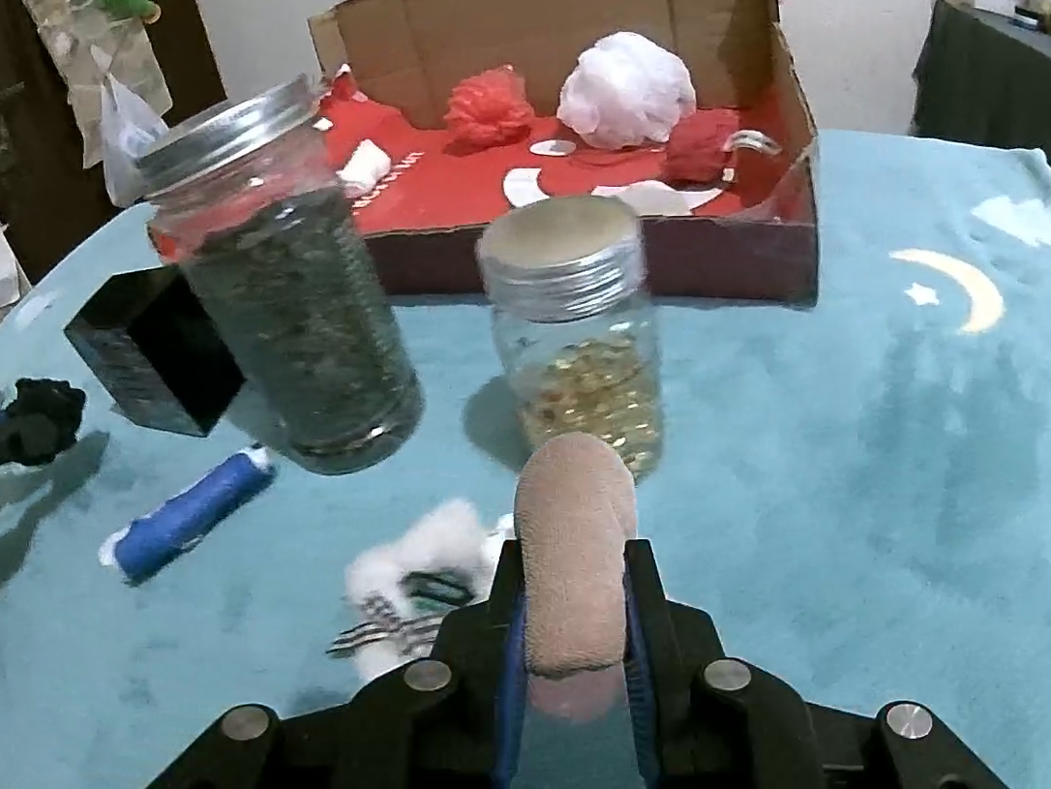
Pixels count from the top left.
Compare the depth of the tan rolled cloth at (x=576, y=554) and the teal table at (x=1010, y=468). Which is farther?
teal table
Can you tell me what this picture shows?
A black gripper holds a tan, soft-looking rolled item above a blue cloth-covered table with two jars, a blue roll, a black box, and an open cardboard box with puffy items inside.
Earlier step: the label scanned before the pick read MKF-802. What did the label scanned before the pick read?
The label read MKF-802.
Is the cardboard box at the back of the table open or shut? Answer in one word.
Open
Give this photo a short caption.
Gripper holding a tan roll
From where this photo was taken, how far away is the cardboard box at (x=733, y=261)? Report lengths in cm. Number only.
21.7
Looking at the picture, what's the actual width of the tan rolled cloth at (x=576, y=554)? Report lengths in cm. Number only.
1.7
